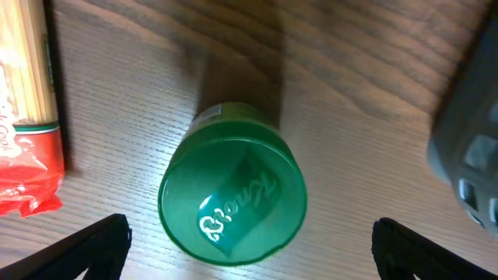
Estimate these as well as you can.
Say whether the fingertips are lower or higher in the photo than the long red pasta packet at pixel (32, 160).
lower

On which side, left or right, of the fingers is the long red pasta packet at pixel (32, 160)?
left

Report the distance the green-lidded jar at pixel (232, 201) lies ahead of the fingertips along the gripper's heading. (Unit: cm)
1.6 centimetres

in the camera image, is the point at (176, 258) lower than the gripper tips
yes

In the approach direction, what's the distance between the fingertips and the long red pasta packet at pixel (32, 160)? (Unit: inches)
2.5 inches

